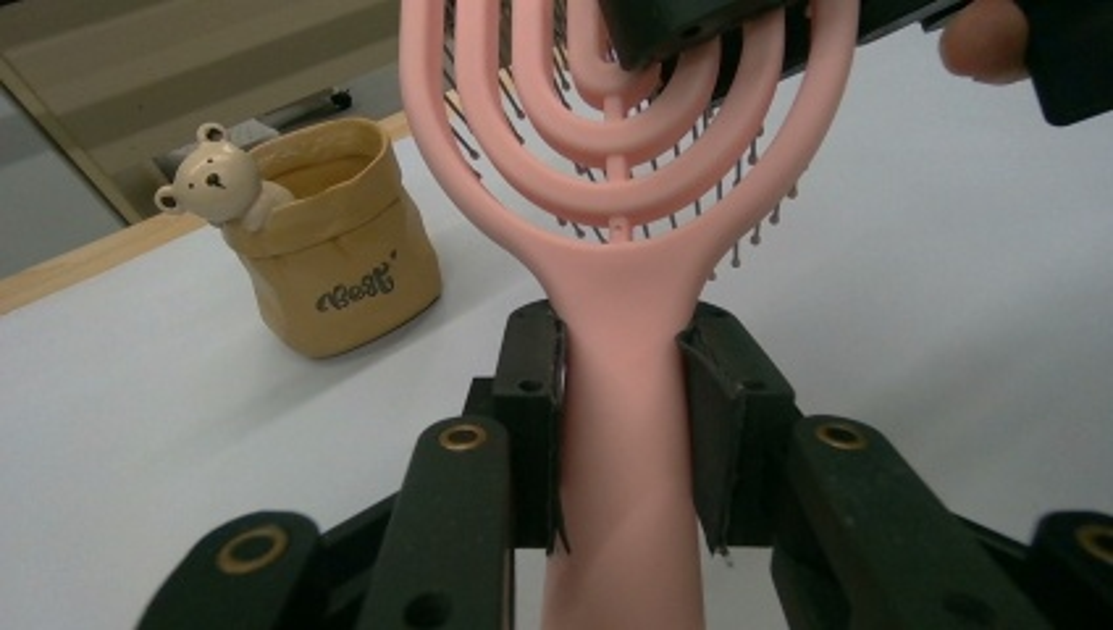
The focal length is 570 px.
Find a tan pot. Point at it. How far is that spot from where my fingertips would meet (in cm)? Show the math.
Where the fingertips would meet: at (605, 352), depth ~ 11.4 cm
Tan pot: at (337, 258), depth ~ 22.6 cm
Ahead = object depth - fingertip depth = 22.6 - 11.4 = 11.2 cm
Right of the fingertips ~ -9.7 cm
Down from the fingertips ~ -3.0 cm
Distance = sqrt(ahead**2 + right**2 + down**2) = sqrt(11.2**2 + (-9.7)**2 + (-3.0)**2) = 15.1 cm
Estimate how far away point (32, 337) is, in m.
0.31
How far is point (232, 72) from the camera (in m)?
1.24
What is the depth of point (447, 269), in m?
0.29
